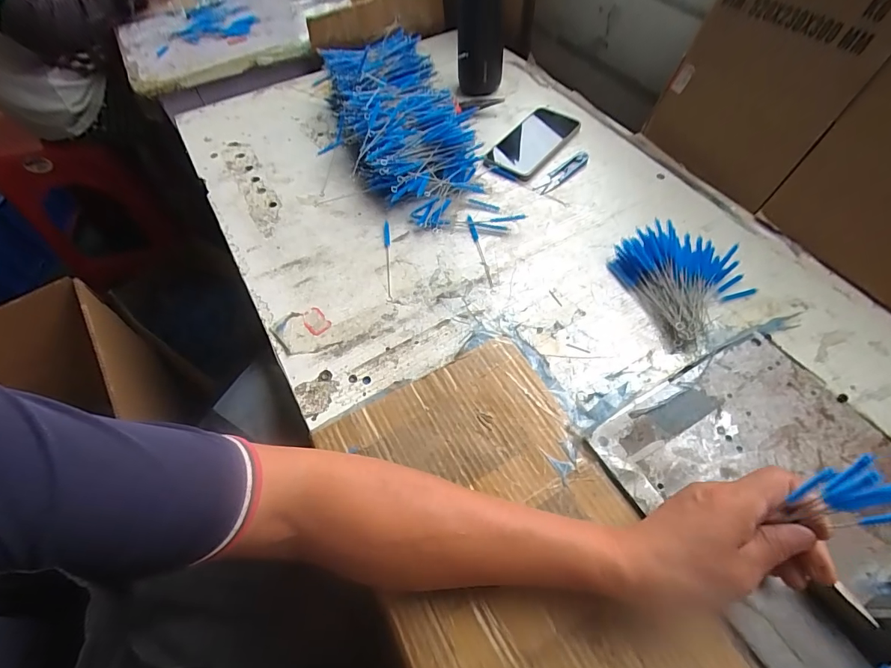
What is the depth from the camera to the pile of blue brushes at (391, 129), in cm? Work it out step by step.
Edges: (416, 36), (416, 224)
Physical span parallel to the image plane ≈ 27.1 cm
Span in pixels = 224 − 36 = 188 px
Focal length ≈ 420 px
Distance from the camera = focal length × physical span / span in pixels = 420 × 27.1 / 188 = 60.5 cm
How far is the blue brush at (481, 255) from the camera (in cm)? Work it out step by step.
Edges: (468, 215), (492, 288)
Physical span parallel to the image plane ≈ 9.5 cm
Span in pixels = √((492 − 468)² + (288 − 215)²) = 77 px
Distance from the camera = focal length × physical span / span in pixels = 420 × 9.5 / 77 = 51.8 cm
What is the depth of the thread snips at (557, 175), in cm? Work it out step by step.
Edges: (536, 192), (588, 154)
Physical span parallel to the image plane ≈ 9.0 cm
Span in pixels = √((588 − 536)² + (192 − 154)²) = 64 px
Distance from the camera = focal length × physical span / span in pixels = 420 × 9.0 / 64 = 59.1 cm
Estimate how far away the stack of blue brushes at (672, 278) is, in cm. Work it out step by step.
Edges: (621, 240), (702, 344)
Physical span parallel to the image plane ≈ 14.6 cm
Span in pixels = √((702 − 621)² + (344 − 240)²) = 132 px
Distance from the camera = focal length × physical span / span in pixels = 420 × 14.6 / 132 = 46.5 cm
